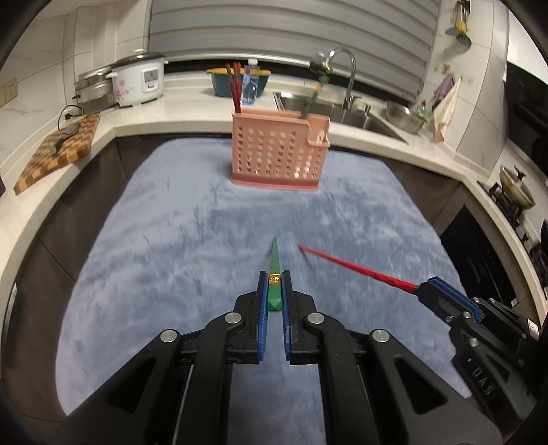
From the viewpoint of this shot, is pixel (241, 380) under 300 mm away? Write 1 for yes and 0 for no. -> 1
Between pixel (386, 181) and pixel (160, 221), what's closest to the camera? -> pixel (160, 221)
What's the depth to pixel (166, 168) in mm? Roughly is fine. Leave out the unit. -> 430
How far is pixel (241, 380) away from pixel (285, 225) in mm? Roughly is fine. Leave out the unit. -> 242
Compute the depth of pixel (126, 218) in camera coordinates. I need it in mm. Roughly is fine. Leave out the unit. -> 312
